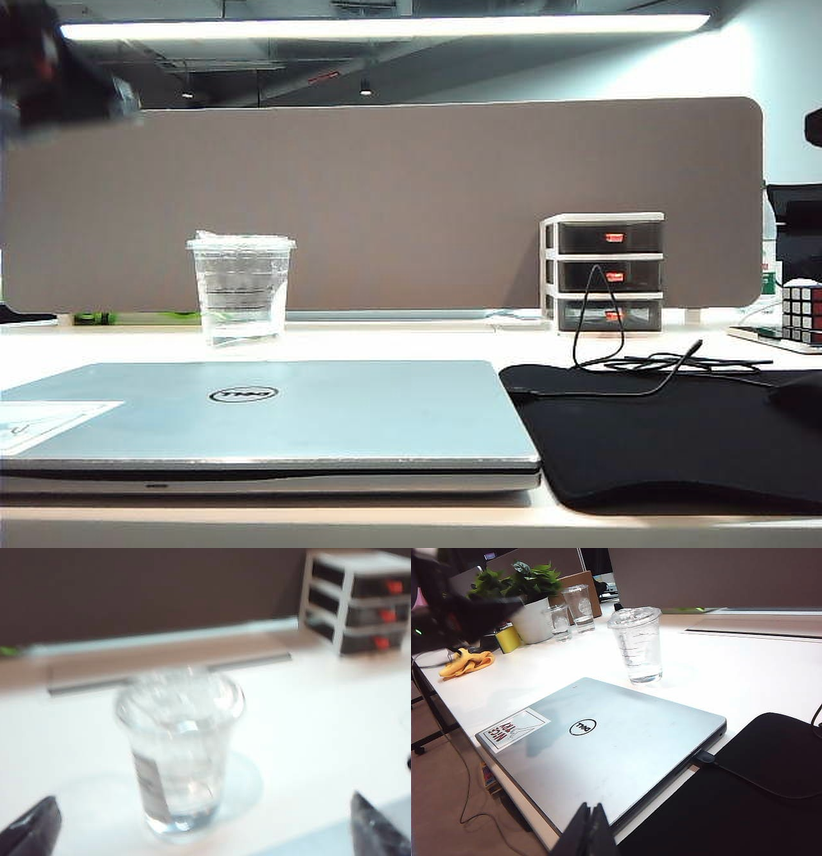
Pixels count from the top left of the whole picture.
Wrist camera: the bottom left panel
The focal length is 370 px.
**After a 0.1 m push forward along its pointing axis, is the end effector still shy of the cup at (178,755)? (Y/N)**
Y

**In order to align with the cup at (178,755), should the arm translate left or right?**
Left

